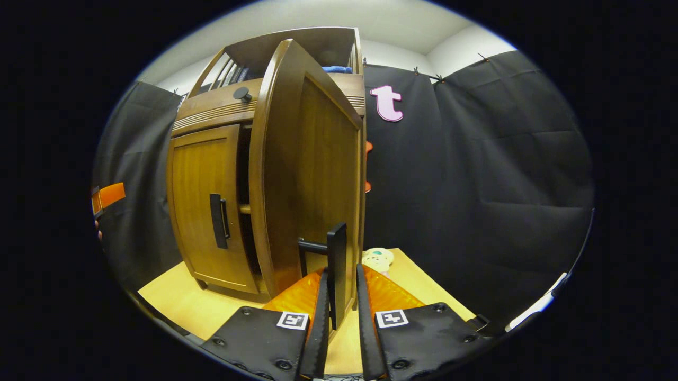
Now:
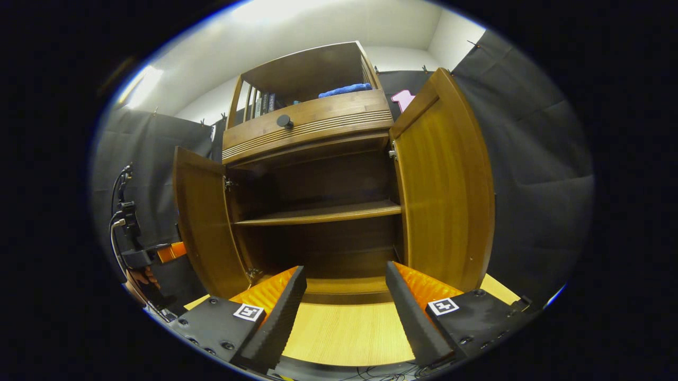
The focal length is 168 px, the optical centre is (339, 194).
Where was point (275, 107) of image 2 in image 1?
[244, 80]
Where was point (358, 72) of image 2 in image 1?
[344, 58]
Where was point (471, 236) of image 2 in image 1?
moved
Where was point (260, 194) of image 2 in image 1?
hidden
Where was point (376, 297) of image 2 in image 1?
hidden
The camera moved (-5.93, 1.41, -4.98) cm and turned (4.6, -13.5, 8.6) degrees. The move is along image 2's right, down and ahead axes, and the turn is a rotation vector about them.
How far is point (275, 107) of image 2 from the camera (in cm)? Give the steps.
Same point in image 1: (244, 80)
Lens distortion: too large to triangulate
Depth by eye ≈ 72.8 cm
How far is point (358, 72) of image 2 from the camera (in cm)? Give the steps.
Same point in image 1: (344, 58)
Lens distortion: too large to triangulate
Depth by eye ≈ 68.0 cm
